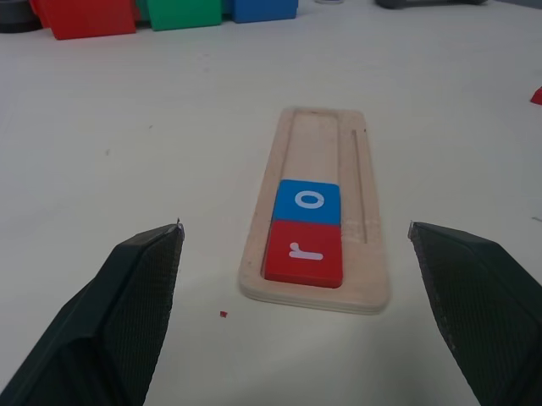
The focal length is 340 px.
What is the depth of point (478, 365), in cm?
7.2
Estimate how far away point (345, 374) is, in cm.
11.1
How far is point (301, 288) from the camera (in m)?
0.131
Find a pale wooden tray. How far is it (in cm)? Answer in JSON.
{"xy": [318, 144], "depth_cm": 22.2}
